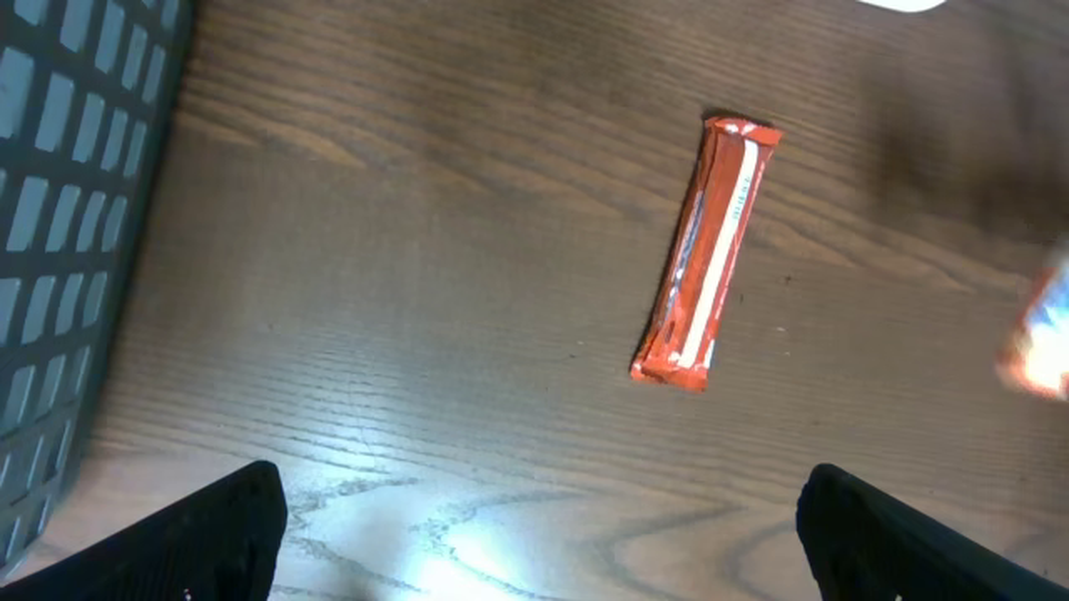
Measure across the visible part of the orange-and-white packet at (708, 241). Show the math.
Real span ≈ 17.9 cm
Opposite edges: (666, 382), (746, 119)
Span in pixels = √((746 − 666)² + (382 − 119)²) = 275 px
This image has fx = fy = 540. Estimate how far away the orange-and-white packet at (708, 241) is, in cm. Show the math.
Distance from the camera = focal length × real span / span in pixels = 540 × 17.9 / 275 = 35.1 cm
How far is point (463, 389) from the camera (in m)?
0.340
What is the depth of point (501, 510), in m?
0.349
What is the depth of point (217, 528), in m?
0.080
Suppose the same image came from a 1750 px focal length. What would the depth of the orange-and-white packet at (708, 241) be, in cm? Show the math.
Distance from the camera = focal length × real span / span in pixels = 1750 × 17.9 / 275 = 113.9 cm
